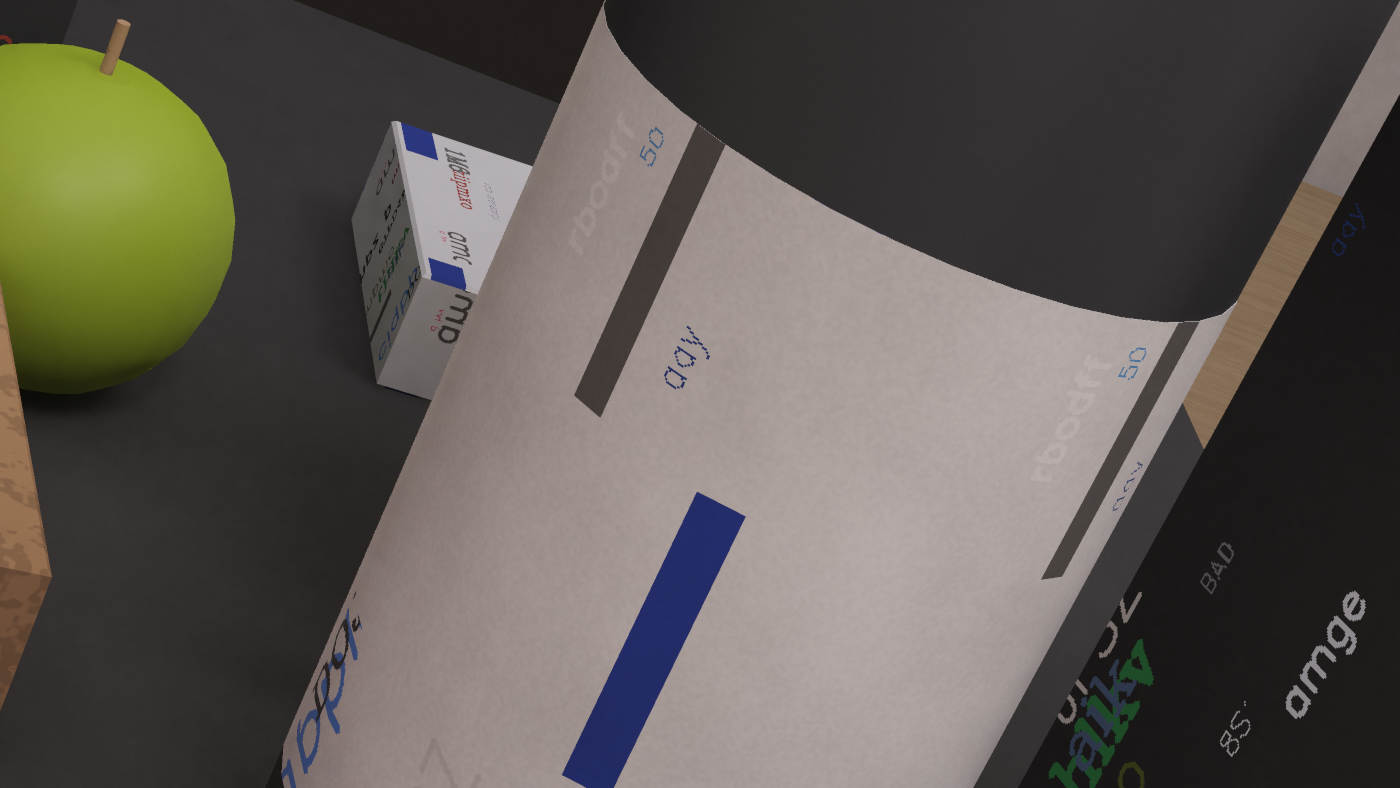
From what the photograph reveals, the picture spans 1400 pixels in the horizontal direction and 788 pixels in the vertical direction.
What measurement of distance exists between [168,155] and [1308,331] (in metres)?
0.220

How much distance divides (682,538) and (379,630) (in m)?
0.052

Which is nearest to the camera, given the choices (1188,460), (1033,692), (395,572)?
(395,572)

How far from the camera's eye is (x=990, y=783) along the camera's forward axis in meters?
0.582

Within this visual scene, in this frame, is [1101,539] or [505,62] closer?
[1101,539]

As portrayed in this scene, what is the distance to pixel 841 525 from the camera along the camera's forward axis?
352 millimetres

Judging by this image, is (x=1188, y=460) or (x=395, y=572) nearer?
(x=395, y=572)

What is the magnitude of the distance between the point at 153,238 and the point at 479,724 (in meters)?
0.187

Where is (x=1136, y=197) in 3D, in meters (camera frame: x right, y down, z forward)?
(0.049, -0.022, 0.339)

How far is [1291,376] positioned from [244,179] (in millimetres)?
338

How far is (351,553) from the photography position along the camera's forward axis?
55.7cm

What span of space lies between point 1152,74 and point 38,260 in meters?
0.254

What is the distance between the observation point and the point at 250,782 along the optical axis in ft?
1.564

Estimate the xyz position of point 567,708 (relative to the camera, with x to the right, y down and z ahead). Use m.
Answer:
(-0.016, 0.038, 0.366)

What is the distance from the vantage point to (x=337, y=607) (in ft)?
1.761

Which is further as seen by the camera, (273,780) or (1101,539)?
(273,780)

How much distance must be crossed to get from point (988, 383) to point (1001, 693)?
5.2cm

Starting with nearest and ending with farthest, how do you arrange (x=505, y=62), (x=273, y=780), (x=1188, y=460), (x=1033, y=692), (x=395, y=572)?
1. (x=395, y=572)
2. (x=273, y=780)
3. (x=1033, y=692)
4. (x=1188, y=460)
5. (x=505, y=62)

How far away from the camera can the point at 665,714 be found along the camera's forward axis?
1.190ft

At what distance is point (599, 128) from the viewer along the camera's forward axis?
1.179 feet

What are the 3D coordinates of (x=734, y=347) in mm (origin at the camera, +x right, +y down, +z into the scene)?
(4, -5, 347)

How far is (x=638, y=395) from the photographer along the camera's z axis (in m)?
0.354

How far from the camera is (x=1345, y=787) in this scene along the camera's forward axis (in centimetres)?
39.6
